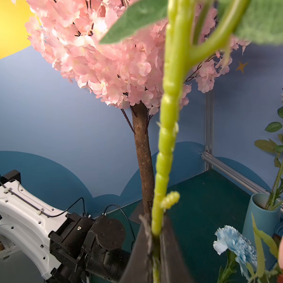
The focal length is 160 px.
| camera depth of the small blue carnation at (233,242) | 10.0 in |
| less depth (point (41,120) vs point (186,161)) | Point (41,120) |
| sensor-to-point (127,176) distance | 33.2 in |
